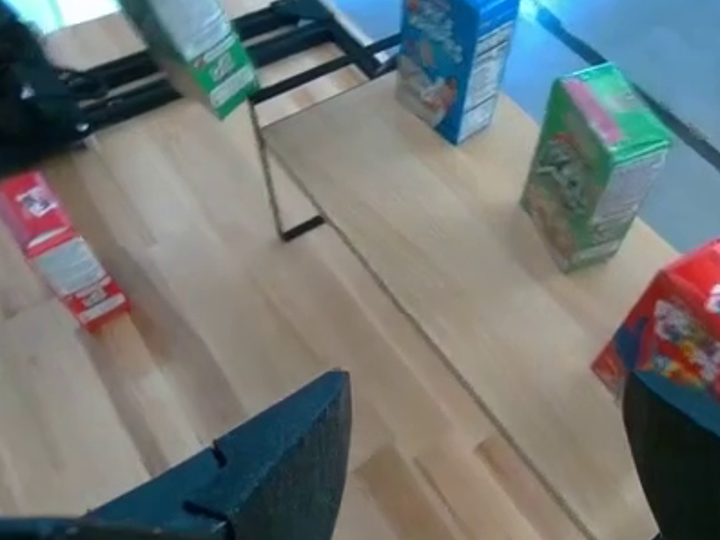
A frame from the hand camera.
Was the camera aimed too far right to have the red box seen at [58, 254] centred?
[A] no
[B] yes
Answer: [B]
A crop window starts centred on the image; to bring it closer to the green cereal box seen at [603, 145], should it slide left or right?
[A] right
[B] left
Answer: [A]
